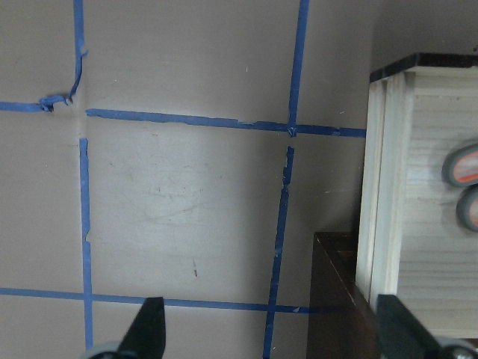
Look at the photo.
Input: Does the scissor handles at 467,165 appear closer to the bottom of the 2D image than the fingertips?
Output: No.
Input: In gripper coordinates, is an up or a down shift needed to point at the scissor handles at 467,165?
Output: Move the gripper up.
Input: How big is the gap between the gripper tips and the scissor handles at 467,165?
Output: About 23.9 centimetres straight-line.
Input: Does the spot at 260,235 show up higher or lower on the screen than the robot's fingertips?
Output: In the image, the spot at 260,235 appears higher than the robot's fingertips.
